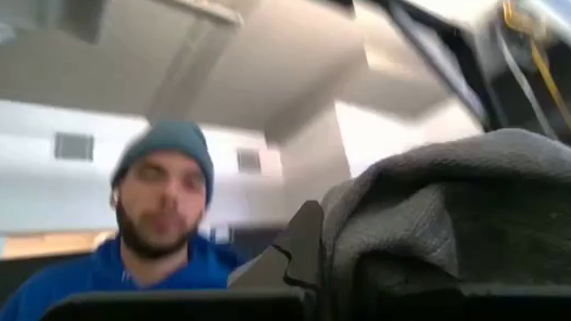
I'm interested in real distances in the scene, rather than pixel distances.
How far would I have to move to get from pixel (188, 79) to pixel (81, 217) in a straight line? 1.57 m
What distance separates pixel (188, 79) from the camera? 3.43 m
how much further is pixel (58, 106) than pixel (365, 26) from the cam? 0.52 m
